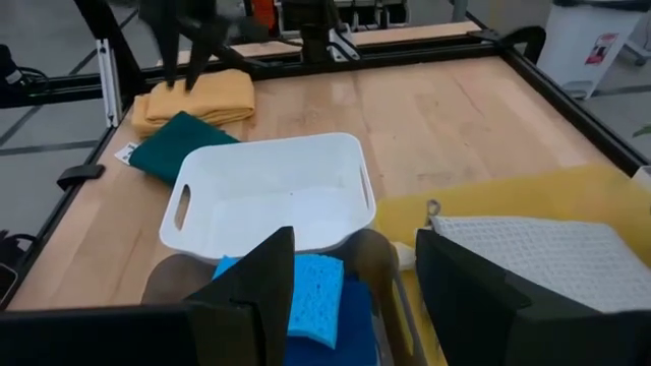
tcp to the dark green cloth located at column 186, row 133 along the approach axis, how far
0.388 m from the fingertips.
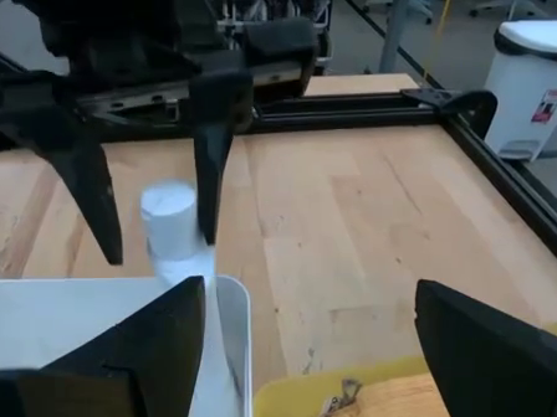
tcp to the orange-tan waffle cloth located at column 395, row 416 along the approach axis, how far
0.074 m from the fingertips.
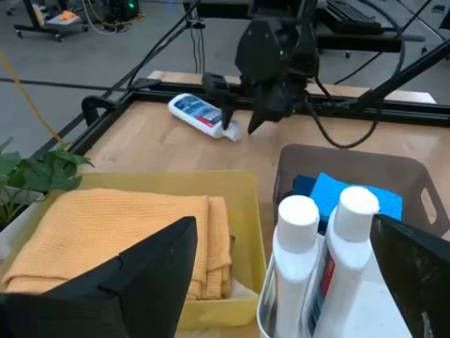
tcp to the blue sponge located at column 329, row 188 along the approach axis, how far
0.246 m from the fingertips.
